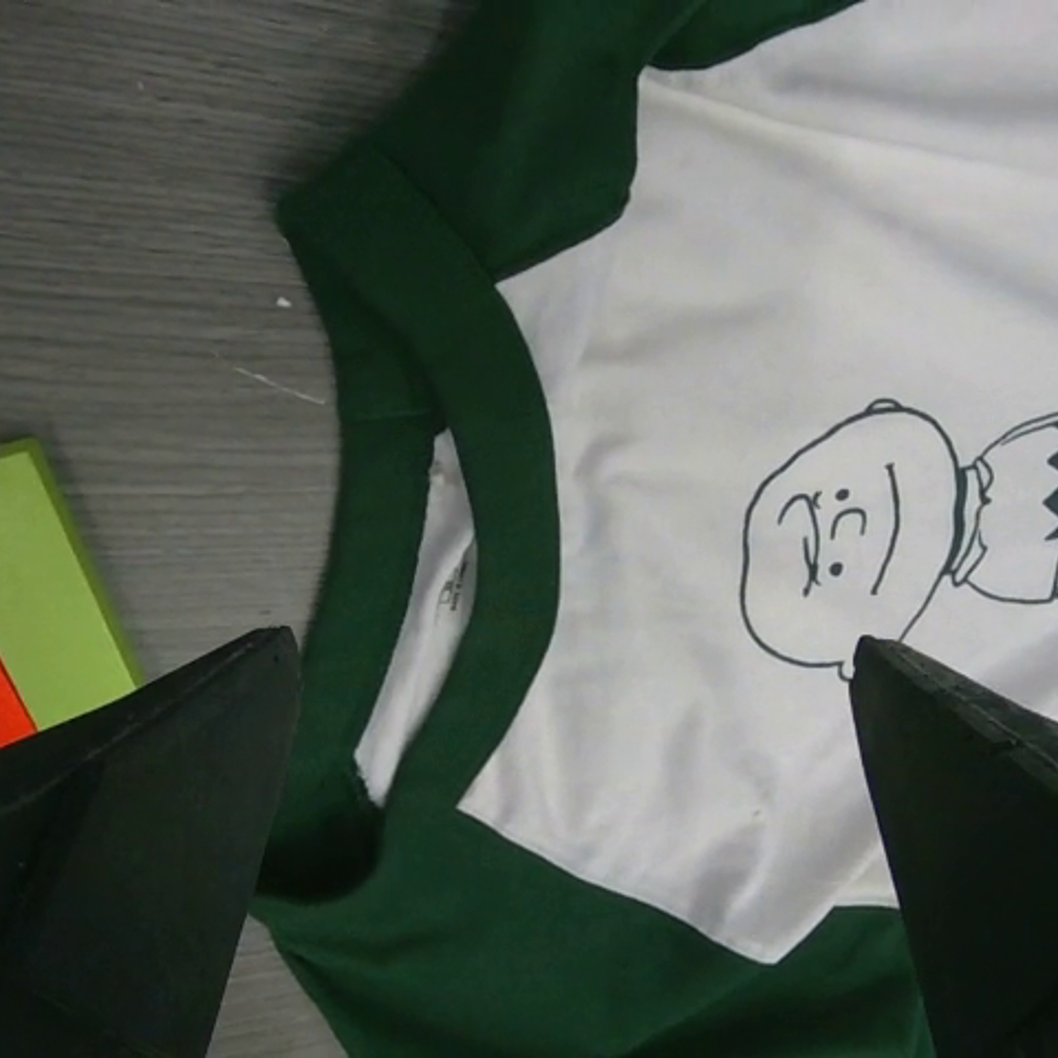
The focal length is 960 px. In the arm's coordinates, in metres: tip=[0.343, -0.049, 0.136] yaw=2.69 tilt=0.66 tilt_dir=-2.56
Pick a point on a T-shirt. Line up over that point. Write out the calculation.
T-shirt: pixel (935, 325)
Going straight down, the gripper lands at: (410, 475)
Gap right in the image ≈ 0.171 m
Gap up in the image ≈ 0.034 m
Image right, in the arm's axes = (cos(yaw), sin(yaw)) = (cos(2.69), sin(2.69)) = (-0.900, 0.436)
Image up, in the arm's axes = (-sin(yaw), cos(yaw)) = (-0.436, -0.900)
Move = gap right × image right + gap up × image up = 0.171 × (-0.900, 0.436) + 0.034 × (-0.436, -0.900) = (-0.169, 0.044) m
Goal = tip + move = (0.343, -0.049) + (-0.169, 0.044) = (0.174, -0.005) m
Length of the move = √((-0.169)² + 0.044²) = 0.175 m
Lined up before the move (within 0.02 m)? 0.175 ≥ 0.02, so no
